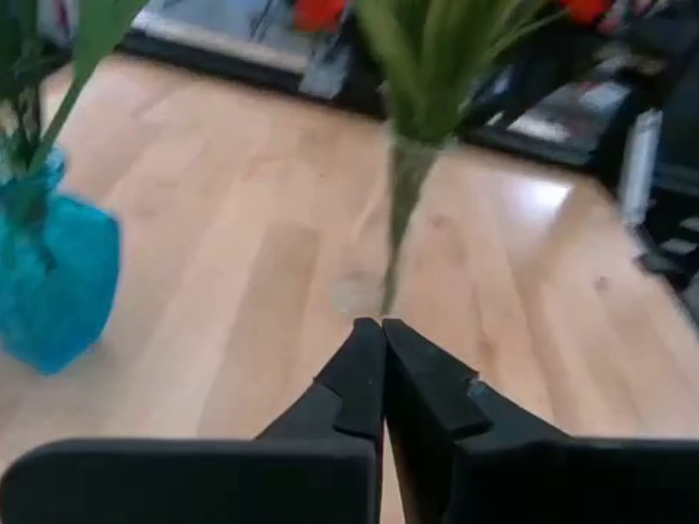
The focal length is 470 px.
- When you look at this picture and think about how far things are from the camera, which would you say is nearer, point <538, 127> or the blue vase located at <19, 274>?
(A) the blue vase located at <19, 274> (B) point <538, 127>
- (A)
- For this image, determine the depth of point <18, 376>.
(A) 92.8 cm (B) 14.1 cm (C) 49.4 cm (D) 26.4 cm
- (D)
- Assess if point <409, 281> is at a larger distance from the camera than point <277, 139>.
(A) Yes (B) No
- (B)
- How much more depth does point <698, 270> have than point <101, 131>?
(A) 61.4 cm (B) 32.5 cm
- (B)
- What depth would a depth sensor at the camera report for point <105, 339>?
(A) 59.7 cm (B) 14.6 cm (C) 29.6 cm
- (C)
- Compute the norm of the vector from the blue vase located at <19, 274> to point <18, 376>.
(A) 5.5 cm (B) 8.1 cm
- (B)
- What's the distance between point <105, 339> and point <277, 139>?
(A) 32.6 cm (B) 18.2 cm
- (A)
